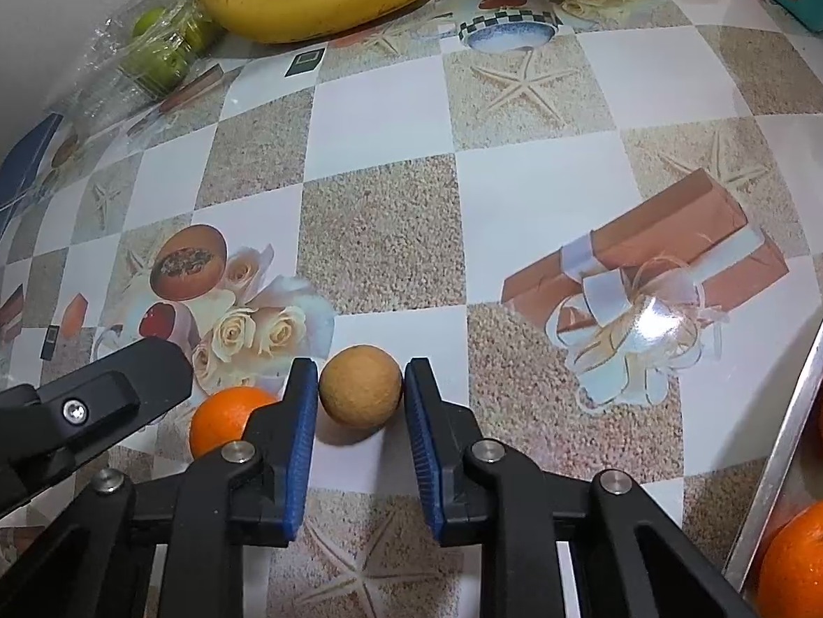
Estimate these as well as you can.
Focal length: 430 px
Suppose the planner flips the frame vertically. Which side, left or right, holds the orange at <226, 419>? left
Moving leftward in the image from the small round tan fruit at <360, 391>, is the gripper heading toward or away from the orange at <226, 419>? toward
